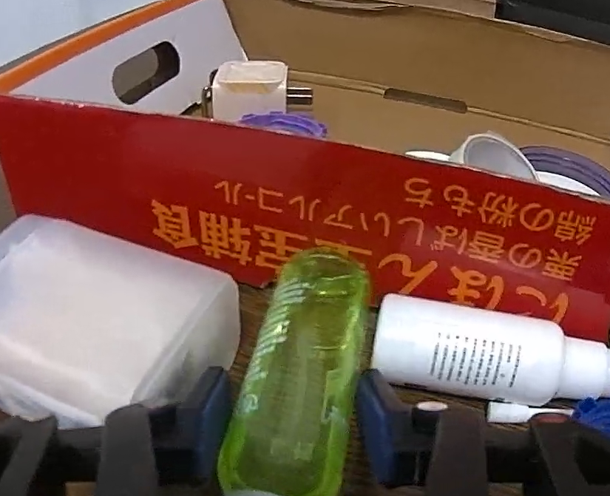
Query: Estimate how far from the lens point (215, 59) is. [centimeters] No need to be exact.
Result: That's 37 cm.
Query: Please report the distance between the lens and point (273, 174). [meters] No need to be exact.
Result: Looks like 0.17 m.
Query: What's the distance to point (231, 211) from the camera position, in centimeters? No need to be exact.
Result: Maybe 19 cm.
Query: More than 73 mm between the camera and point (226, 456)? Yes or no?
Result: yes
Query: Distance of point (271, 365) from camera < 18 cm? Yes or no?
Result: yes
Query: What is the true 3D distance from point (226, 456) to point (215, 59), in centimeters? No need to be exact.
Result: The distance is about 31 cm.
